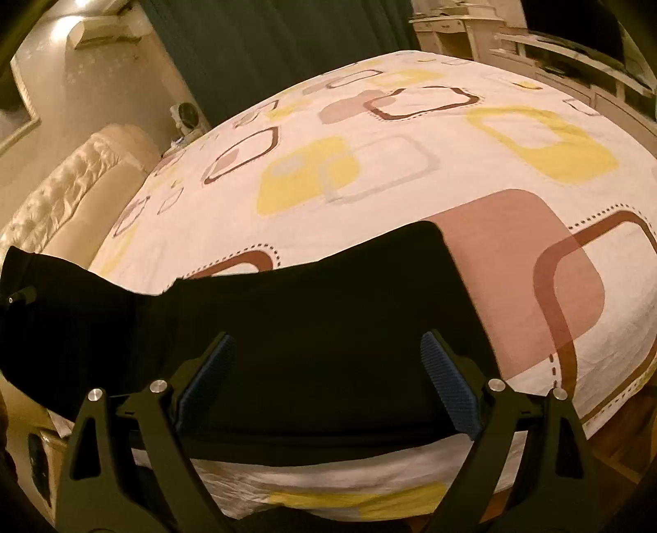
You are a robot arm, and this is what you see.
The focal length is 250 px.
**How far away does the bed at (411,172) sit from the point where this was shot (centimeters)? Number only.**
30.3

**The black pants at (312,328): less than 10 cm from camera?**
No.

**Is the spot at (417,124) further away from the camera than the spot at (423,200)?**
Yes.

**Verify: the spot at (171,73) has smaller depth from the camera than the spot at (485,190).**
No.

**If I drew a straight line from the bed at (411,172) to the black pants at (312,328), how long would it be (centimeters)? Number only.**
23.6

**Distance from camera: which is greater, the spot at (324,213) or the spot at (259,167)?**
spot at (259,167)

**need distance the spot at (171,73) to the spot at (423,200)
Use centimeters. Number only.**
346.3

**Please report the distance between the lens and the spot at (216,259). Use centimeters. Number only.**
35.2

